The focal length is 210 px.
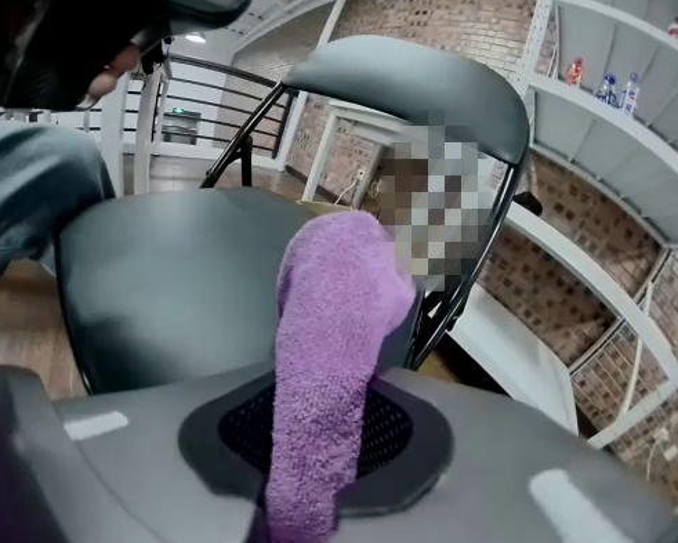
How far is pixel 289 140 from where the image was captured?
2119 millimetres

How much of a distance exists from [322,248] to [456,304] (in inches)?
8.20

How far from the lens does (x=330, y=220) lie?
81 millimetres

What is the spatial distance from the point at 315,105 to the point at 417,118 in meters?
2.316

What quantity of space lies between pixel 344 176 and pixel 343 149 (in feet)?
0.840

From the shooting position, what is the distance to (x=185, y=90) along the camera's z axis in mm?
1288

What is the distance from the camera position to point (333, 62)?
27.9 centimetres

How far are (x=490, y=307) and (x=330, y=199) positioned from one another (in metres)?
1.573

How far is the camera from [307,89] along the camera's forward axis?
303 millimetres

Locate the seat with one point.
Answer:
(163, 277)

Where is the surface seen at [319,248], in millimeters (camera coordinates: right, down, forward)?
(-7, -9, 76)

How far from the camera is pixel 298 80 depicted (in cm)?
29.5

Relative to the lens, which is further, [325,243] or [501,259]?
[501,259]

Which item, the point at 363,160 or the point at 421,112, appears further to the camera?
the point at 363,160

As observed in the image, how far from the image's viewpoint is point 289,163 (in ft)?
7.700

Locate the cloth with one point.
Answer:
(332, 335)

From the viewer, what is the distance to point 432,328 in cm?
22.5

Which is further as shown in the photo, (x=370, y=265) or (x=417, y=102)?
(x=417, y=102)

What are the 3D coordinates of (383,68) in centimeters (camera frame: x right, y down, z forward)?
(8.2, -34.2, 26.0)
